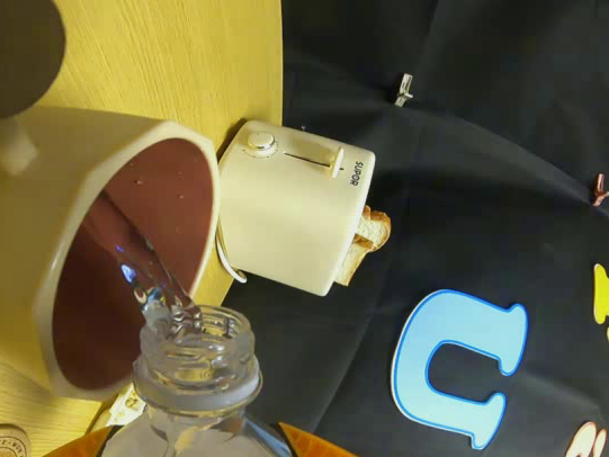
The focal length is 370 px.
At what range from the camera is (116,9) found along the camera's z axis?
0.166m

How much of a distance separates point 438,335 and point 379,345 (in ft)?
0.407

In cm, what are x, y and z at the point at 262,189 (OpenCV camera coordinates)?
(-4.0, -4.5, 36.7)

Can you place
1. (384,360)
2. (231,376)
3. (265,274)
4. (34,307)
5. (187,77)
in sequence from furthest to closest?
(384,360)
(265,274)
(187,77)
(231,376)
(34,307)

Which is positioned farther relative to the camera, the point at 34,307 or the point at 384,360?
the point at 384,360

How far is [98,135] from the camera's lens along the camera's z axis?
0.058 m

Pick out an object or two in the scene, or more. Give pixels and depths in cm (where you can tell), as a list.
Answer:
- white toaster (292, 222): 37.9 cm
- thin clear stream (149, 267)
- cream cup (2, 240): 4.7 cm

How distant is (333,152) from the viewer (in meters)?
0.386

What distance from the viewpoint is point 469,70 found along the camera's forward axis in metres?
0.864

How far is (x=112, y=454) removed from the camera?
81 millimetres

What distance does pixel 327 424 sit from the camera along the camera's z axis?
530 millimetres

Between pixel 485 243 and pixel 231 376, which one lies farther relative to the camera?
pixel 485 243

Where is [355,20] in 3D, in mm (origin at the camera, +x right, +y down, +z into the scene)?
(184, -644, 850)

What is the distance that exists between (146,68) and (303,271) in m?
0.317

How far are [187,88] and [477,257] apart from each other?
714 mm

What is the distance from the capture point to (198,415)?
0.080 m

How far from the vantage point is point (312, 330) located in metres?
0.619

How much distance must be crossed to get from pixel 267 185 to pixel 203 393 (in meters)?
0.300
